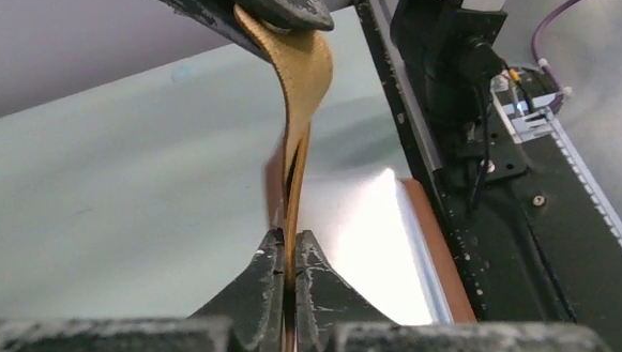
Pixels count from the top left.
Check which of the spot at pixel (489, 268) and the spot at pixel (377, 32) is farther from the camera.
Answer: The spot at pixel (377, 32).
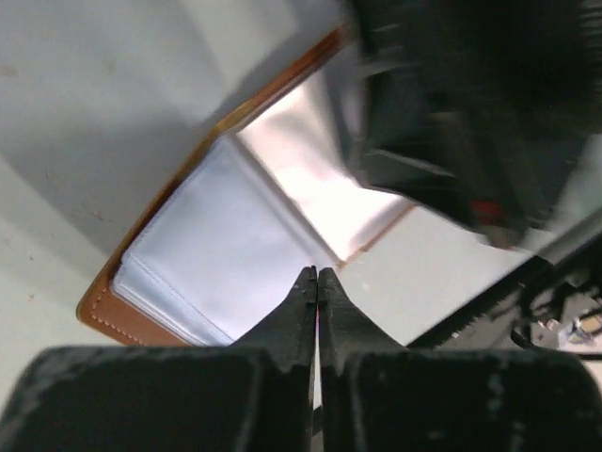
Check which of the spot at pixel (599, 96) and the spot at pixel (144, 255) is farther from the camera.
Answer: The spot at pixel (144, 255).
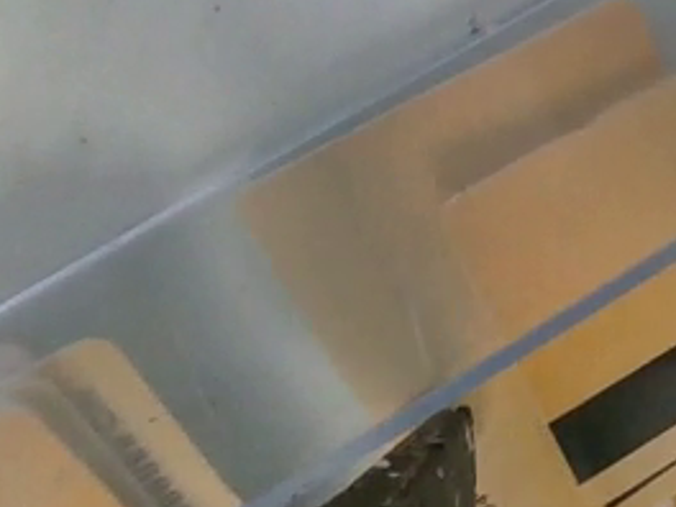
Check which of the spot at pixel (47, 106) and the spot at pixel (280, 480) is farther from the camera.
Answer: The spot at pixel (280, 480).
